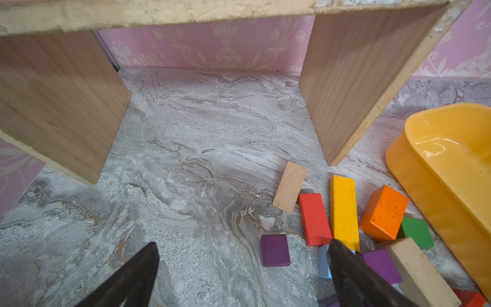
Measured across, the purple brick @ 275,252 comes to 3 centimetres.
From the green cube @ 413,228 to the purple brick @ 275,252 it is 18 centimetres.
In this image, the depth of the purple brick @ 275,252 is roughly 19 centimetres.
